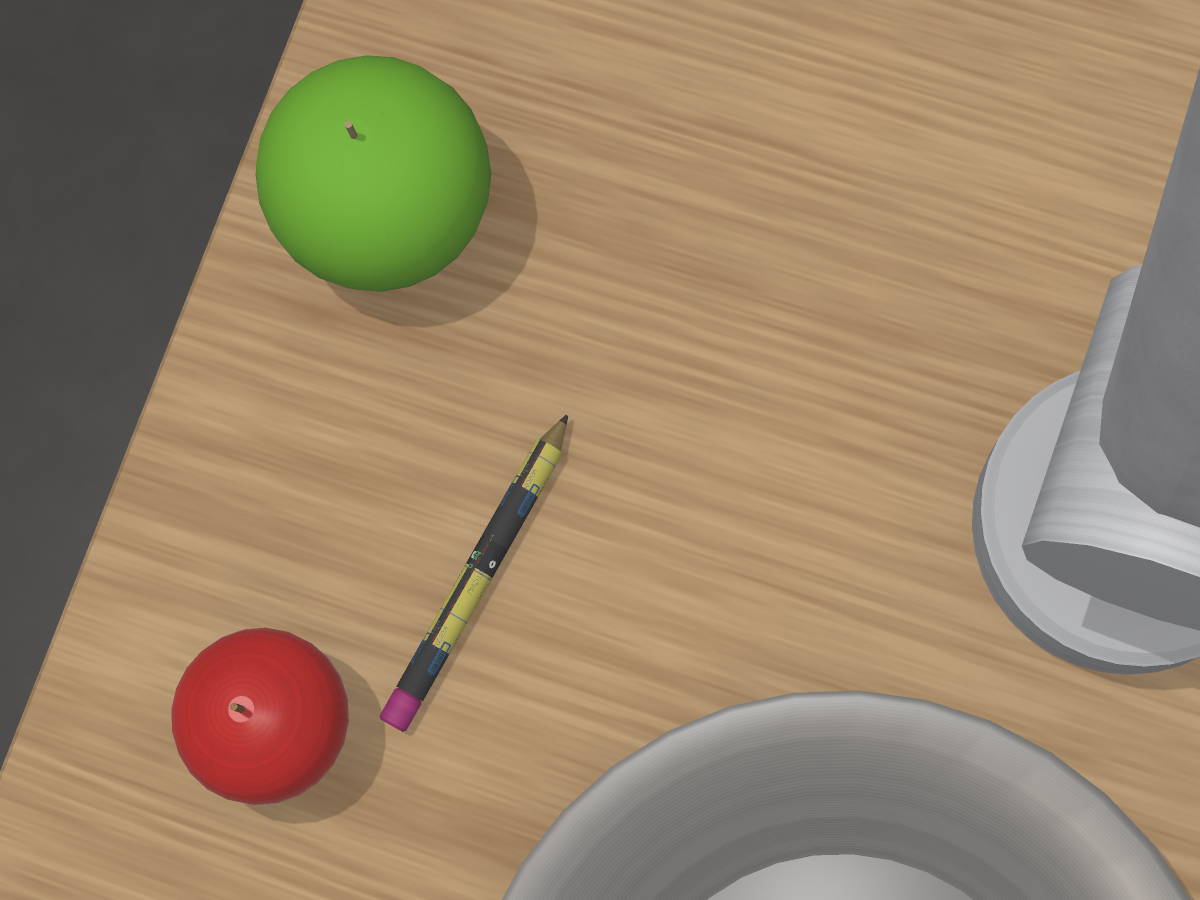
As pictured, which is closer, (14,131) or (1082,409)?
(1082,409)

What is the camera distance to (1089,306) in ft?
2.368

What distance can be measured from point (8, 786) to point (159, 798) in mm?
55

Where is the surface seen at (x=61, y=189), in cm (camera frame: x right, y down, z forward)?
(-46.7, -22.6, 173.7)

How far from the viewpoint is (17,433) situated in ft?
5.555

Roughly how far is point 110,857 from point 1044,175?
16.35 inches

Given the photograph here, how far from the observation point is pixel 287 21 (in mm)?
1756

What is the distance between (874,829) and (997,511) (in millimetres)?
116

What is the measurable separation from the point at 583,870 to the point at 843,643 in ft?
0.394

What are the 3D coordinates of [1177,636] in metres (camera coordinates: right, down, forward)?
(0.191, 0.062, 0.660)

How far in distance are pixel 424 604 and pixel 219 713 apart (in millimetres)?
91

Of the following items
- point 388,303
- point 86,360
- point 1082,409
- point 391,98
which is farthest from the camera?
point 86,360

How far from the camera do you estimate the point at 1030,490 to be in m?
0.674

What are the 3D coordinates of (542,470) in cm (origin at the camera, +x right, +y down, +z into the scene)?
(-2.0, 0.7, 71.2)

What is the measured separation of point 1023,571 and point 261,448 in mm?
275

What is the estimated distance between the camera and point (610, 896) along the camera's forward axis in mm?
678

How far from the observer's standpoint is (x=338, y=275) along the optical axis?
69.5cm

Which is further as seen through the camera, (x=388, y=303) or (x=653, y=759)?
(x=388, y=303)

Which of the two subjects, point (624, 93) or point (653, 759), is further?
point (624, 93)

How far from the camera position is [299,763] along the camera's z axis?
661mm

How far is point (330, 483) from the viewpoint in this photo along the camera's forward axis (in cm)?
72.6

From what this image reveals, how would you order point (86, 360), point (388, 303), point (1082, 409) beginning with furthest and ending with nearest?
point (86, 360)
point (388, 303)
point (1082, 409)

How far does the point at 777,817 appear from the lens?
68.2cm
